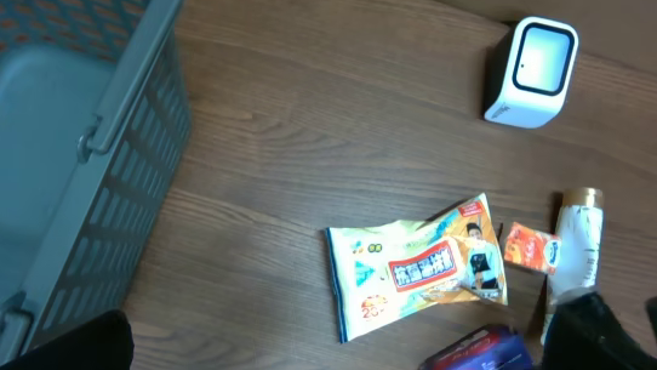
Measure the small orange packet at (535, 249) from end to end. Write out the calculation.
Physical size ~ 7.8 cm
Edge pixels: (505, 239), (560, 257)
Apparent size = sqrt((560 - 505)**2 + (257 - 239)**2) = 58 px
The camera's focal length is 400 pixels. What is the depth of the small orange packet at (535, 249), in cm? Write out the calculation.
Distance = focal length * physical size / apparent size = 400 * 7.8 / 58 = 53.8 cm
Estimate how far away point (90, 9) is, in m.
0.374
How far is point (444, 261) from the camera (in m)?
0.472
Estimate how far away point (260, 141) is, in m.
0.512
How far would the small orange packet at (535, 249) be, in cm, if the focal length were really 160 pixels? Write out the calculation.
Distance = focal length * physical size / apparent size = 160 * 7.8 / 58 = 21.5 cm
